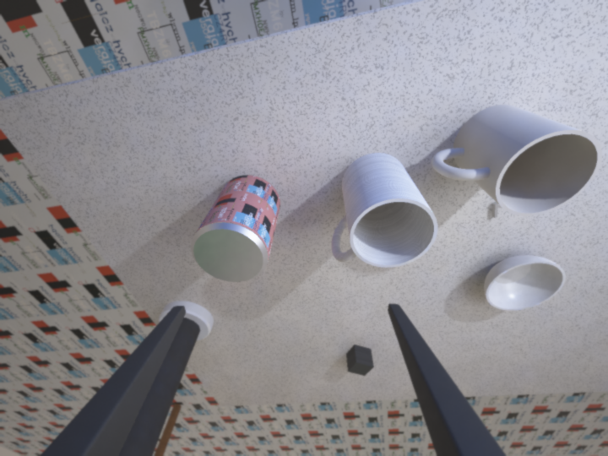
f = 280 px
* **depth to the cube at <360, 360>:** 49.8 centimeters.
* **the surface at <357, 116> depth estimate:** 28.7 centimeters.
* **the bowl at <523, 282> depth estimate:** 40.2 centimeters.
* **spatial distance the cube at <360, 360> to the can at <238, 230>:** 38.3 centimeters.
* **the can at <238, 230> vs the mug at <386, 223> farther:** The mug.
